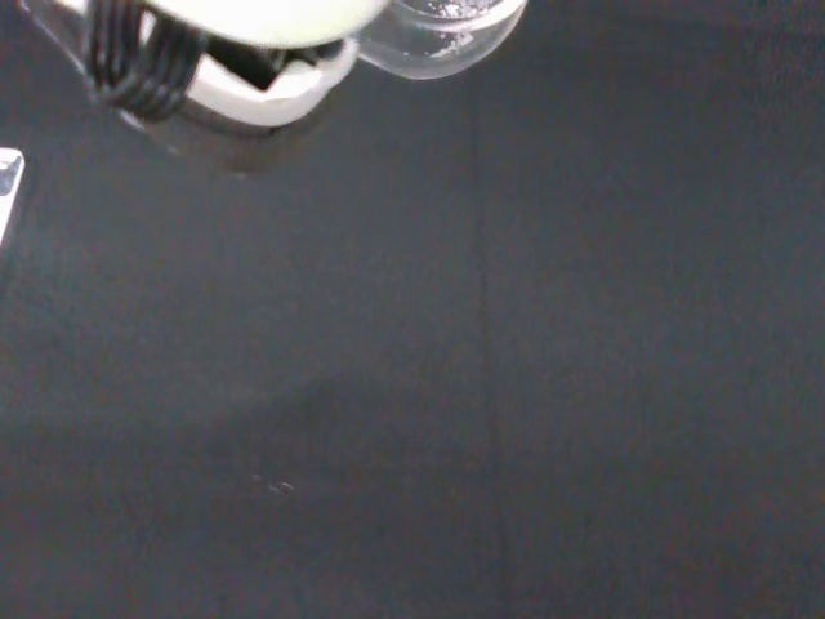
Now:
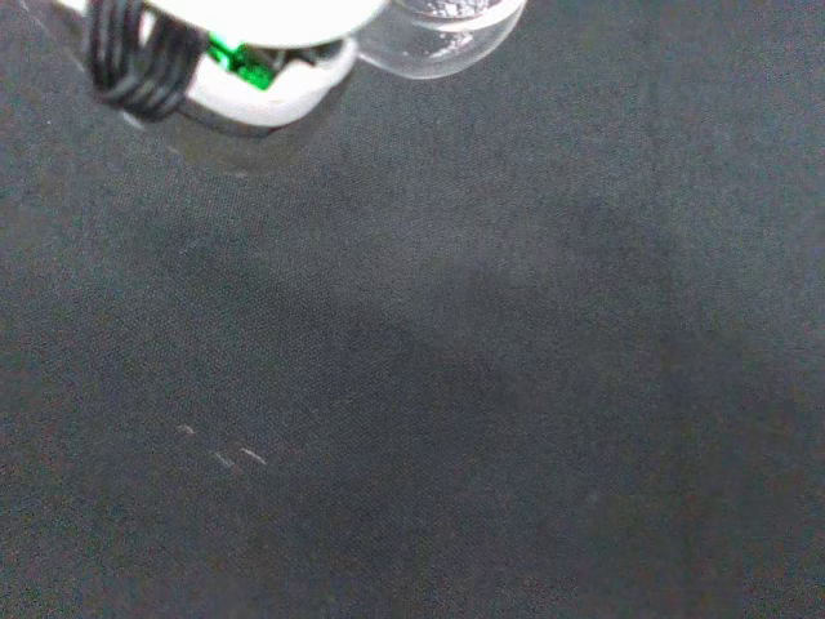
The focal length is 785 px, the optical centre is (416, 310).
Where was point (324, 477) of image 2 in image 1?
[325, 491]
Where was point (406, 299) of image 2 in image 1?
[360, 402]
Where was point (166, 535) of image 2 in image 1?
[255, 523]
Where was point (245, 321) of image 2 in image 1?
[281, 422]
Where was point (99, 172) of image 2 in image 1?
[206, 358]
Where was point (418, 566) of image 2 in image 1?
[372, 528]
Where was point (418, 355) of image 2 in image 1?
[367, 429]
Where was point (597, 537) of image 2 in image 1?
[460, 508]
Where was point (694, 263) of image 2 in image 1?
[511, 366]
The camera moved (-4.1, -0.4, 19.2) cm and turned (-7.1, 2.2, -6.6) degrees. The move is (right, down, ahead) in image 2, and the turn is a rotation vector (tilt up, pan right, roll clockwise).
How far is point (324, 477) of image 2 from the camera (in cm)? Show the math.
In image 1: (325, 491)
Lens distortion: small
Corrected for the turn = (325, 491) rotated by (7.1, -2.2, 6.6) degrees = (282, 379)
Parallax in y = 379 - 477 = -98 px
Pixels from centre = 379 - 310 = 69 px
Depth = (focal length · move down - pixels from centre · move ahead) / parallax = (785 · (-0.4) - 69 · 19.2) / (-98) = (-314 - 1324.8) / (-98) = -1638.8 / (-98) = 16.7 cm
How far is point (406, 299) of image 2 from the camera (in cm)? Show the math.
In image 1: (360, 402)
Lens distortion: small
Corrected for the turn = (360, 402) rotated by (7.1, -2.2, 6.6) degrees = (325, 296)
Parallax in x = 325 - 406 = -81 px
Pixels from centre = 325 - 416 = -91 px
Depth = (focal length · move right - pixels from centre · move ahead) / parallax = (785 · (-4.1) - (-91) · 19.2) / (-81) = (-3218.5 - (-1747.2)) / (-81) = -1471.3 / (-81) = 18.2 cm
